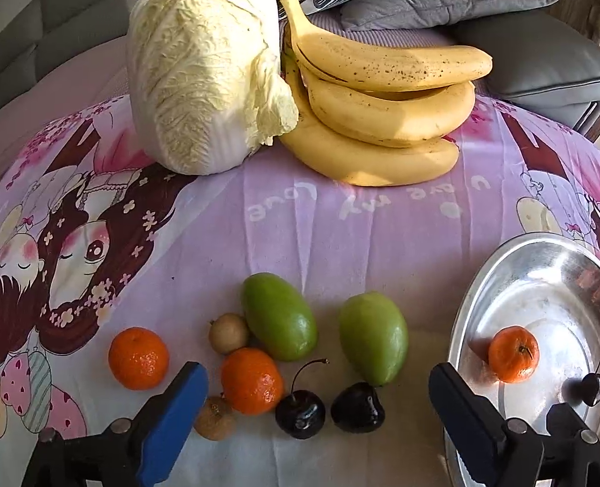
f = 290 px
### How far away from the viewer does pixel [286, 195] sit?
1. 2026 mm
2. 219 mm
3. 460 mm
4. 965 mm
2

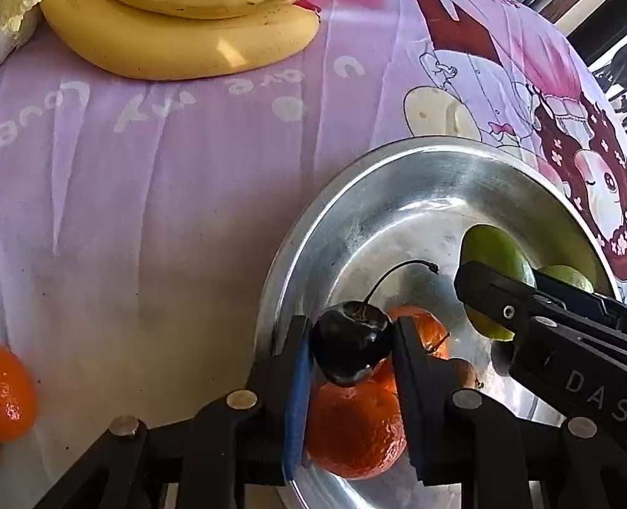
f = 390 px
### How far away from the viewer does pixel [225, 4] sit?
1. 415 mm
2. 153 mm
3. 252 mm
2

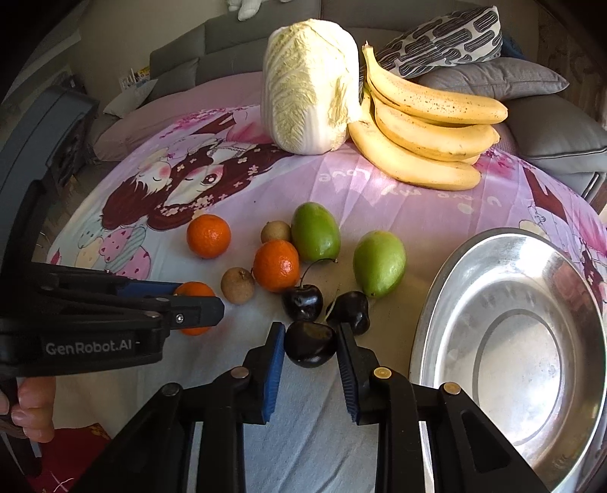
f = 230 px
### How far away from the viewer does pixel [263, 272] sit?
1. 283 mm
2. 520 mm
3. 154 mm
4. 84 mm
3

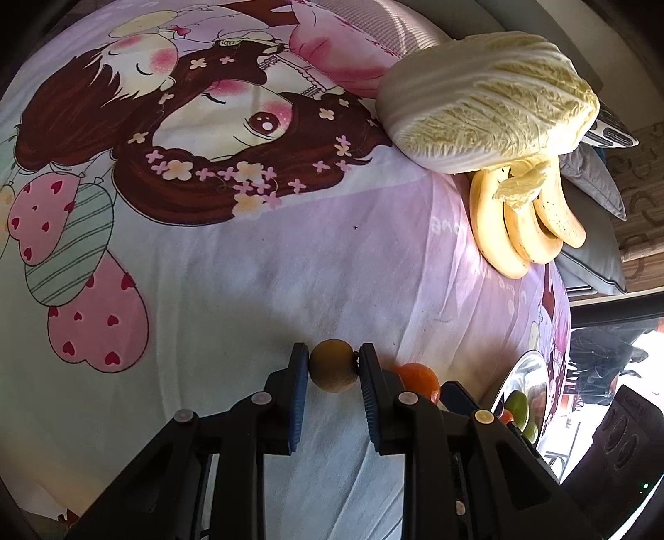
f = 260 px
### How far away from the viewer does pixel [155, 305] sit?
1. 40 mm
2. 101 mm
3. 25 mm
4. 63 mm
2

